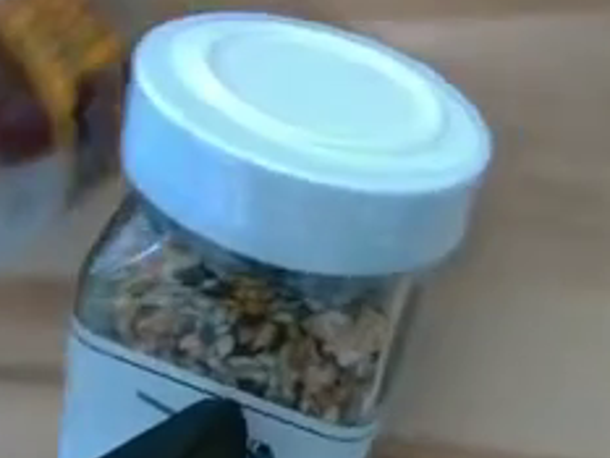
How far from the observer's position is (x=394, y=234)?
9.9cm

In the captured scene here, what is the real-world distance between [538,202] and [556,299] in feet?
0.05

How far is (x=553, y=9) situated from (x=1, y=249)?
7.8cm

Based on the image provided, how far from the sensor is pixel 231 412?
10.2 centimetres

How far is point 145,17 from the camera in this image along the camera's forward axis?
0.13 m

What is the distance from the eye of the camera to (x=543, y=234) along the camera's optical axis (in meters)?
0.12

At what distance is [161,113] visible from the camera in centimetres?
10.0

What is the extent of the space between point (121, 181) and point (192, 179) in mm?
48

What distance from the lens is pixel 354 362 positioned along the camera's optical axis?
4.09 inches

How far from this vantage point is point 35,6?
0.418ft

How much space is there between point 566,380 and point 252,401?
5.4 centimetres

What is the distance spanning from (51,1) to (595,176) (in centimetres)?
8.1

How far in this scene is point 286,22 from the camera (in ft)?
0.39

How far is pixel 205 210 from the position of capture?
0.326ft

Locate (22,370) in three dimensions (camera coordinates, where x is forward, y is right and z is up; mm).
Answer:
(173, -55, -28)

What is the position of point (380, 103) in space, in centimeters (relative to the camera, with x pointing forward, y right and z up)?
(10.9, 1.0, 1.6)

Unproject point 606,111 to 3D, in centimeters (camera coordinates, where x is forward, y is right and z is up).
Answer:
(10.9, 4.0, 1.6)
